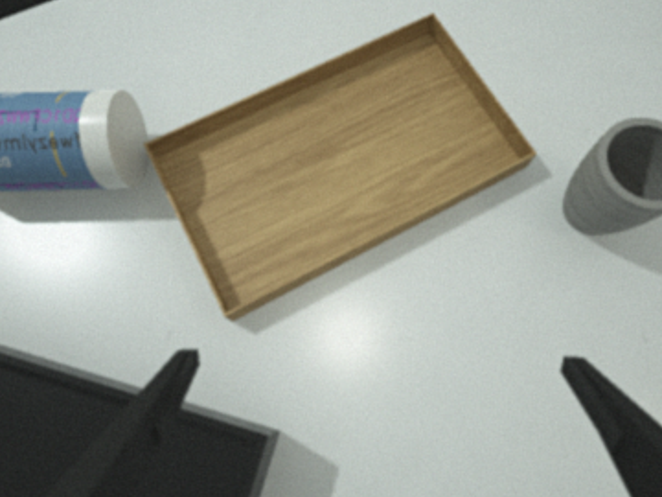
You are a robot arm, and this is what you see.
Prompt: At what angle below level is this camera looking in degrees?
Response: 72°

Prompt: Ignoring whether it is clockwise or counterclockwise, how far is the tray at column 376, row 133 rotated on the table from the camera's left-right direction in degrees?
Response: 28°

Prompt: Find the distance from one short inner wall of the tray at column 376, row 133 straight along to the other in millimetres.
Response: 214 millimetres

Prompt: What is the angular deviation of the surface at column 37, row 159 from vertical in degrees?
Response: 41°

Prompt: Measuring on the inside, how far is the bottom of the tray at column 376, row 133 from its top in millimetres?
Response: 18 millimetres

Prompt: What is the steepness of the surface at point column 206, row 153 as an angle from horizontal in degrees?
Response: 0°

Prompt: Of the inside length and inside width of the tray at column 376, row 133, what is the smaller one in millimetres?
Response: 123 millimetres

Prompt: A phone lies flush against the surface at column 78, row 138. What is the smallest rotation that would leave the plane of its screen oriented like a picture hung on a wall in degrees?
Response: 62°

